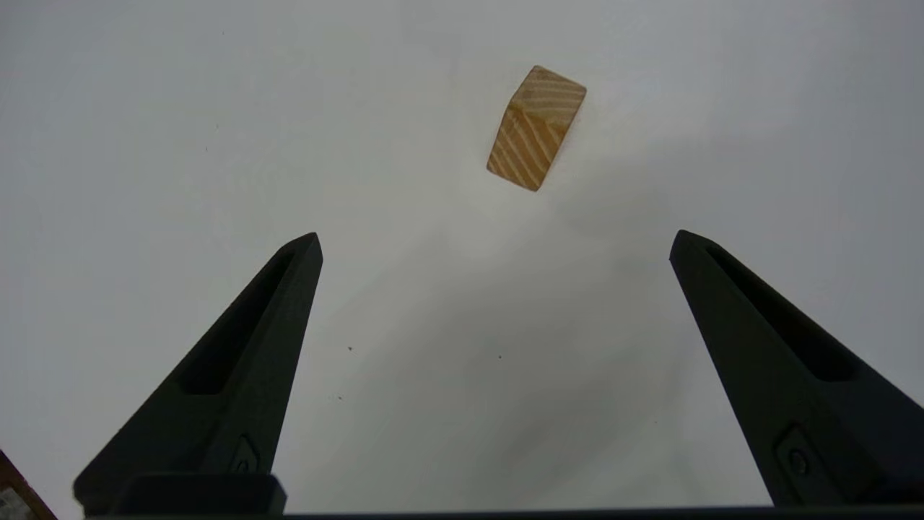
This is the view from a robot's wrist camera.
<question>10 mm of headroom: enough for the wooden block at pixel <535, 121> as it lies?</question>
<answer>Nope</answer>
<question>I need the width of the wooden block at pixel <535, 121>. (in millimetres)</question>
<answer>Approximately 24 mm.</answer>
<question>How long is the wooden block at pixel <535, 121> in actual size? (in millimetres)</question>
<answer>Roughly 47 mm at its longest.</answer>
